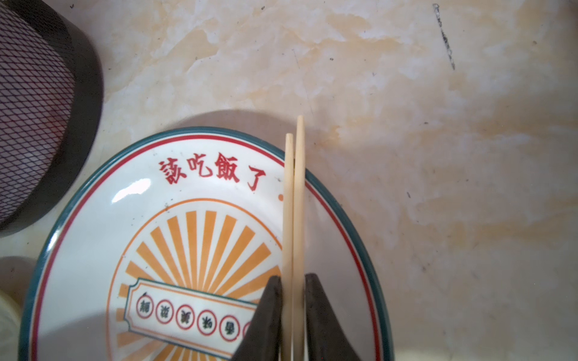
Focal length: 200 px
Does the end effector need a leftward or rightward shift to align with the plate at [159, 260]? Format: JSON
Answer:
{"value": "left"}
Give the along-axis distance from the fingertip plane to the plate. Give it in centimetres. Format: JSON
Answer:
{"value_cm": 2.9}
